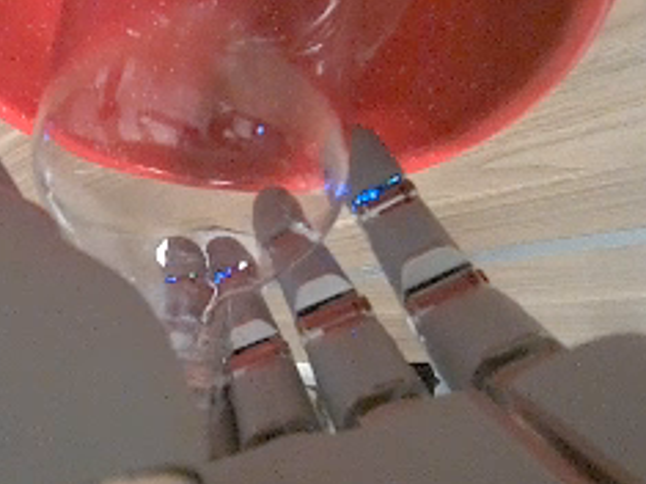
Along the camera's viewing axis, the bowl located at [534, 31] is 0.158 m out.
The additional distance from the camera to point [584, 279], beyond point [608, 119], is 0.161 m.
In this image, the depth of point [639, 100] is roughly 0.269 m.
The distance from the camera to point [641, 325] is 0.519 m.
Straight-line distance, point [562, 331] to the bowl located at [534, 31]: 0.420 m.
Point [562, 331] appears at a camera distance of 0.544 m.
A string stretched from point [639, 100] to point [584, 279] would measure 0.189 m.
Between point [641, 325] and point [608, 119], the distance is 0.281 m.
